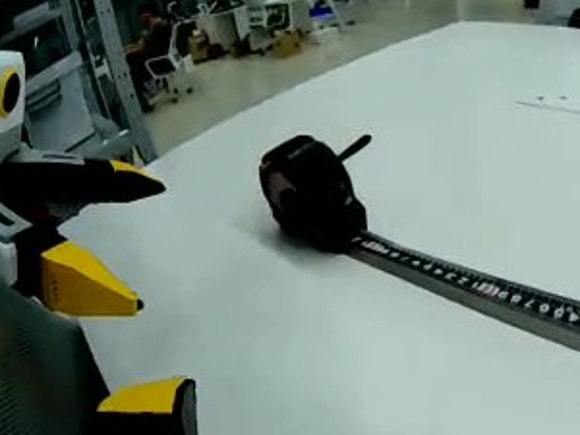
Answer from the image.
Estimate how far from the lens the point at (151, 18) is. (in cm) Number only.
403.0
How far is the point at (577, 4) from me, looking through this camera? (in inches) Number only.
33.4
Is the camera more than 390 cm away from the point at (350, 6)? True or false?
true
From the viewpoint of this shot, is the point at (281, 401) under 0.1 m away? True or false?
false
